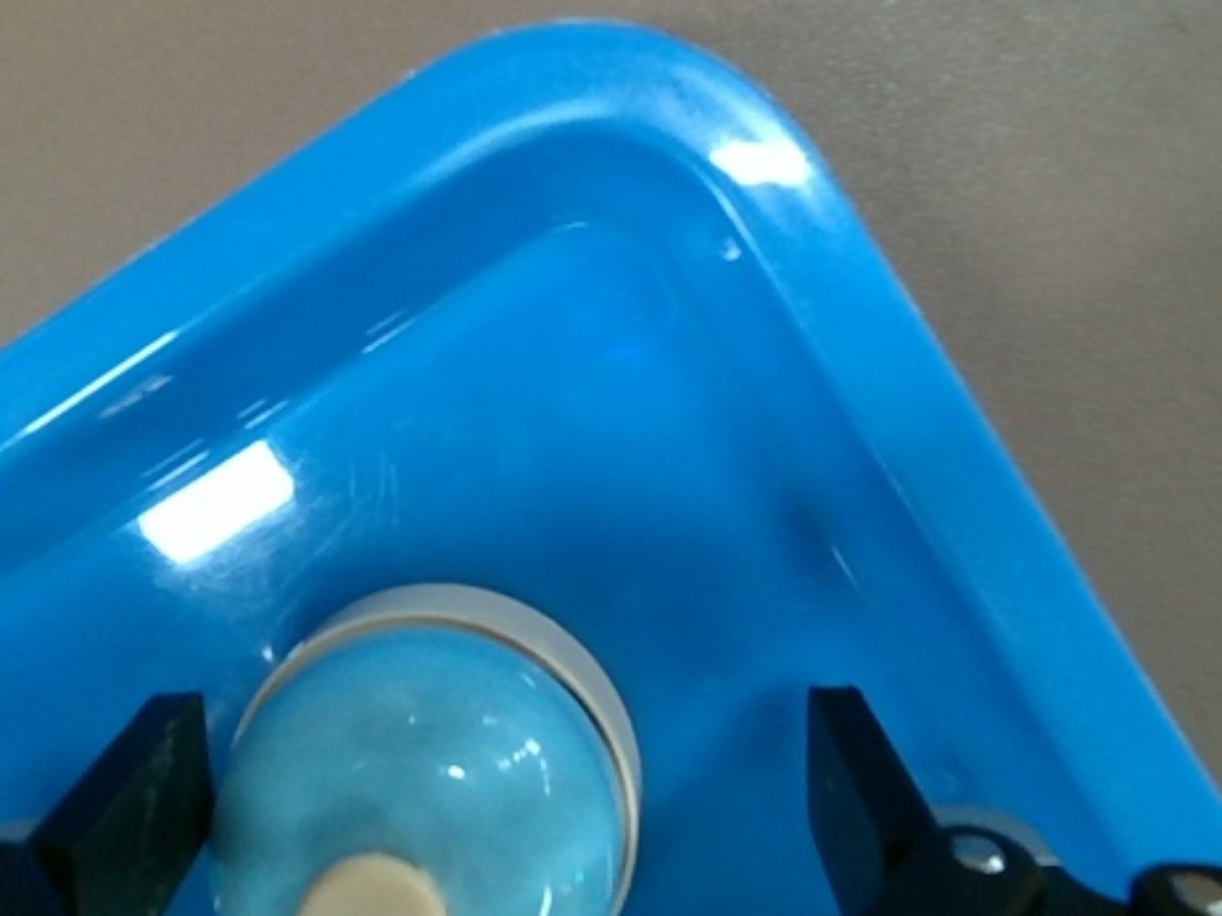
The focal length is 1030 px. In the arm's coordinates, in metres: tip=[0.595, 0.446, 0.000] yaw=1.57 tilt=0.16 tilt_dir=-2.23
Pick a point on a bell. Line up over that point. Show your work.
Bell: at (436, 782)
Where the gripper would land: (506, 708)
Offset right in the picture ~ -0.003 m
Offset up in the picture ~ 0.003 m
Picture right, in the arm's axes = (cos(yaw), sin(yaw)) = (cos(1.57), sin(1.57)) = (0.001, 1.000)
Picture up, in the arm's axes = (-sin(yaw), cos(yaw)) = (-1.000, 0.001)
Move = offset right * picture right + offset up * picture up = -0.003 * (0.001, 1.000) + 0.003 * (-1.000, 0.001) = (-0.003, -0.003) m
Target = tip + move = (0.595, 0.446) + (-0.003, -0.003) = (0.592, 0.443) m
Distance to move = sqrt((-0.003)**2 + (-0.003)**2) = 0.004 m
Lined up before the move (within 0.02 m)? 0.004 < 0.02, so yes
